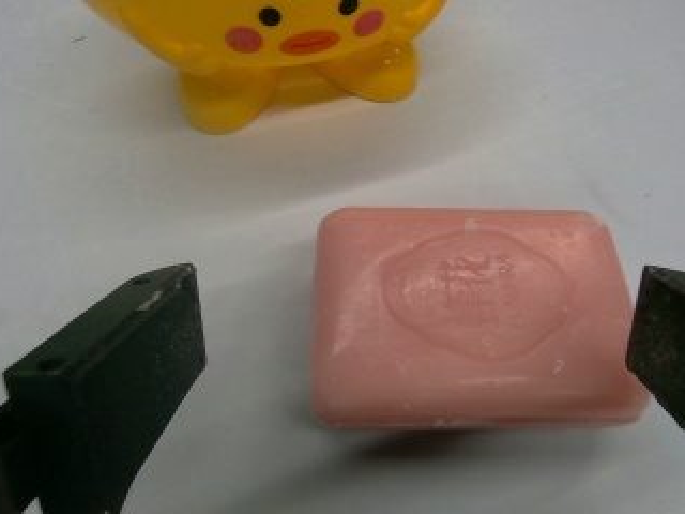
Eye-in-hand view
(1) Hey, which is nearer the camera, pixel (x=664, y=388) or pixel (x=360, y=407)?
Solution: Pixel (x=664, y=388).
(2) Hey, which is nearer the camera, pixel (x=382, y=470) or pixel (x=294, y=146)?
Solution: Pixel (x=382, y=470).
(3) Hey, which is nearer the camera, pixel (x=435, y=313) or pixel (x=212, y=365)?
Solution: Pixel (x=435, y=313).
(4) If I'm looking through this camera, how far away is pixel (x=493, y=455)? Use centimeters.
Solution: About 11.6 cm.
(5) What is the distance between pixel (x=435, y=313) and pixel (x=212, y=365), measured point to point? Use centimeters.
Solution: About 6.3 cm.
